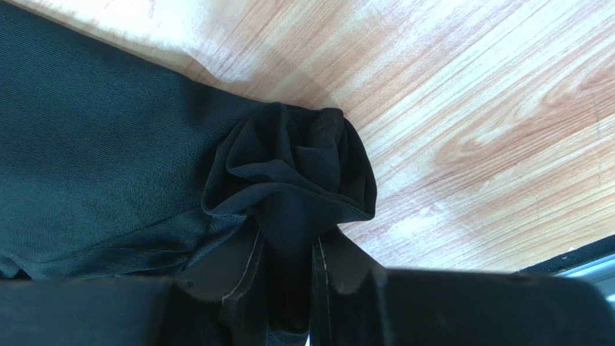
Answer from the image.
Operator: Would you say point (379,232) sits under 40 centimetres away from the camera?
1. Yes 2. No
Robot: 1
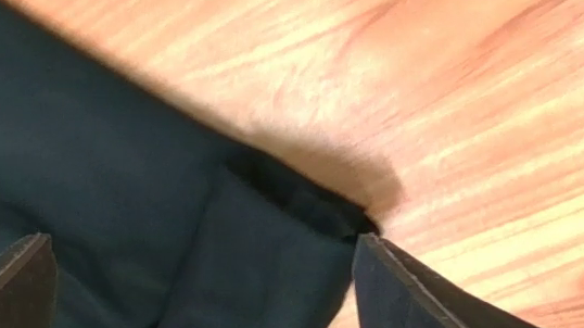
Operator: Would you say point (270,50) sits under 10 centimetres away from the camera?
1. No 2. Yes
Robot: 1
